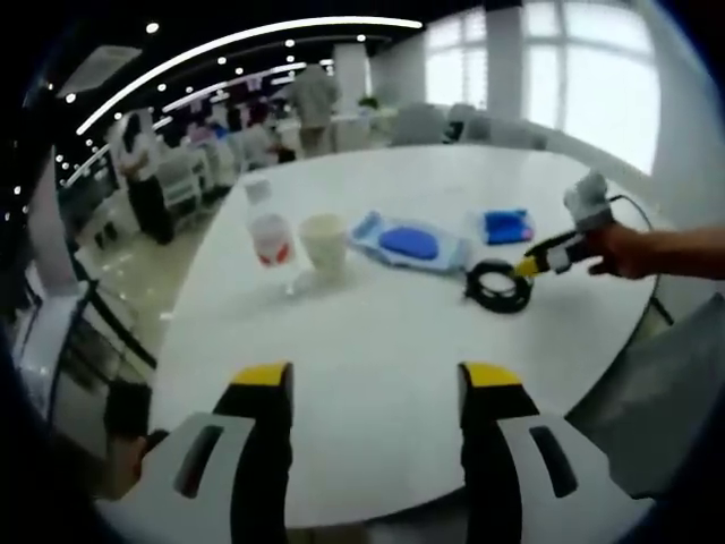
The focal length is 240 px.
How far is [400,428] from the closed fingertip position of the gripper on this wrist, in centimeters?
13.3

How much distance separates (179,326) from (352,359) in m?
0.294

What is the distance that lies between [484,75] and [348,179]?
3.317 meters

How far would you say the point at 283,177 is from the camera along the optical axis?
816mm

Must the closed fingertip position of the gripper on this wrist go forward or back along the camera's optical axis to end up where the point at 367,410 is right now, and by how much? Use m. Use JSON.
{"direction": "forward", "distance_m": 0.089}

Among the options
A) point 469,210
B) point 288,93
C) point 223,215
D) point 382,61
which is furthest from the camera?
point 382,61

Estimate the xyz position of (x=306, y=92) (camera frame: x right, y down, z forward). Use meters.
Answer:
(-0.708, -1.906, 2.058)

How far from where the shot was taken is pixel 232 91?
2014 millimetres

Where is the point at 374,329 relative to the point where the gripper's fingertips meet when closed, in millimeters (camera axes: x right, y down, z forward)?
(7, 27, 170)

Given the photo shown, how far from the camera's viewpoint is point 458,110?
2.403 meters

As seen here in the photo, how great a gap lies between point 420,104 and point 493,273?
93.08 inches

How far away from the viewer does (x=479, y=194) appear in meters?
0.612

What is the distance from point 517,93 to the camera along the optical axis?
6.454 ft

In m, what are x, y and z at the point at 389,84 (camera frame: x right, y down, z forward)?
(0.423, -4.306, 4.487)

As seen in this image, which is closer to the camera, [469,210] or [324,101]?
[469,210]

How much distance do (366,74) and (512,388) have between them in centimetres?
608.1

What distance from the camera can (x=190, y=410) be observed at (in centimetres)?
19.2

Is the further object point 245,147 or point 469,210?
point 245,147

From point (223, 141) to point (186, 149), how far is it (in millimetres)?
993

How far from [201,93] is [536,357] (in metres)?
5.778

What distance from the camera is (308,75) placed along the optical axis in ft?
6.429

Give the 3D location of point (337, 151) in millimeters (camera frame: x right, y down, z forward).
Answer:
(-451, -1523, 2902)

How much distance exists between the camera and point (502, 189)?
0.648m

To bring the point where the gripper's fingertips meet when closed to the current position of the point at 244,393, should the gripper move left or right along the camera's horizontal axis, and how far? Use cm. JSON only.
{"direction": "left", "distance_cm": 4.7}

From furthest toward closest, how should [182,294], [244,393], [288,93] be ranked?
[288,93]
[182,294]
[244,393]

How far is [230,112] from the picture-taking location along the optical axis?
2.372m

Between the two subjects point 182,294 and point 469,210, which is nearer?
point 182,294
